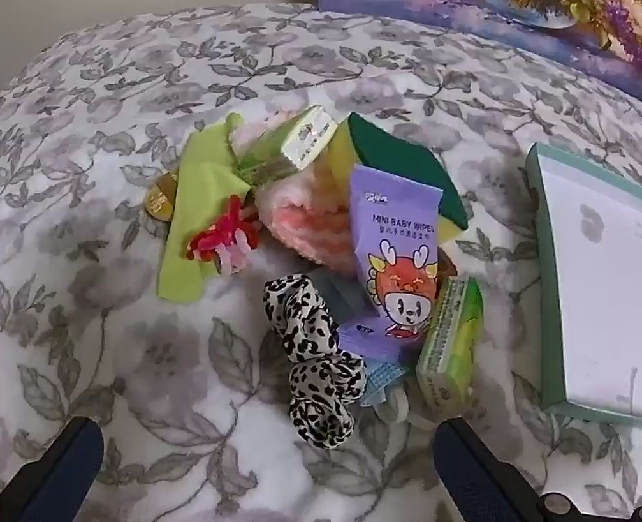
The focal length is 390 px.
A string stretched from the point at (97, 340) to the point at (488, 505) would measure 248 millimetres.
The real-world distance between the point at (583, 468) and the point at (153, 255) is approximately 341 millimetres.
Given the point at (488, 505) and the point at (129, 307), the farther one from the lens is the point at (129, 307).
